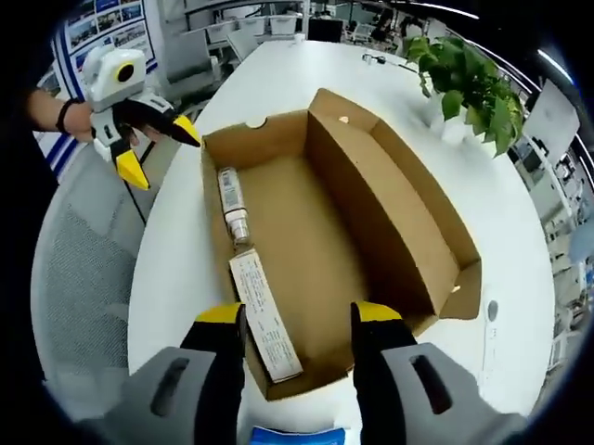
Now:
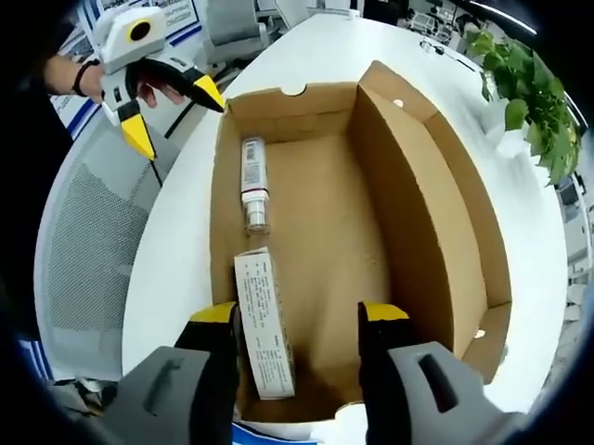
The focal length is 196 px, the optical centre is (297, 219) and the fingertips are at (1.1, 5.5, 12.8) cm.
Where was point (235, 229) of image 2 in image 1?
[226, 243]
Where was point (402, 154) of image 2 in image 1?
[351, 163]
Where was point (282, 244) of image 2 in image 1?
[265, 251]
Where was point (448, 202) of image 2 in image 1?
[398, 195]
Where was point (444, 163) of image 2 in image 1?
[392, 163]
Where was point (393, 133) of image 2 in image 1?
[341, 147]
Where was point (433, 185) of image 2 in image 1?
[383, 184]
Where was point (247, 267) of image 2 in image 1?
[241, 266]
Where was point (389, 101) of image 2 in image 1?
[336, 120]
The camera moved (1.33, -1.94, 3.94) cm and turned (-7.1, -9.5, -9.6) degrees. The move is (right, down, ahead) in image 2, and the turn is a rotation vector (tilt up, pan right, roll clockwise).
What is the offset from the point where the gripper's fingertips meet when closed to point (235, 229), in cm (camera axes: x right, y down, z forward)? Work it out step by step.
Same point in image 1: (226, 243)
Lens distortion: small
Corrected for the turn = (226, 243) rotated by (7.1, 9.5, 9.6) degrees = (260, 209)
Disparity in x = 260 - 235 = 25 px
Pixels from centre = 260 - 297 = -37 px
Depth = (focal length * move right - pixels from centre * move ahead) / disparity = (196 * 1.33 - (-37) * 3.94) / 25 = (260.68 - (-145.78)) / 25 = 406.46 / 25 = 16.3 cm
Right of the camera: about -5.4 cm
Down from the camera: about 0.9 cm
Offset = (right, down, depth) - fingertips = (-5.4, 0.9, 16.3) - (1.1, 5.5, 12.8) = (-6.5, -4.6, 3.5) cm
Would the fingertips close on that exact spot? no
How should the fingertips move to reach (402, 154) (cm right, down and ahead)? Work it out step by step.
Same point in image 1: (351, 163)
Lens distortion: too large to triangulate
Depth: about 13.9 cm
Right of the camera: about 8.6 cm
Down from the camera: about -5.4 cm
Offset = (right, down, depth) - fingertips = (8.6, -5.4, 13.9) - (1.1, 5.5, 12.8) = (7.5, -10.9, 1.1) cm
Would the fingertips close on that exact spot? no
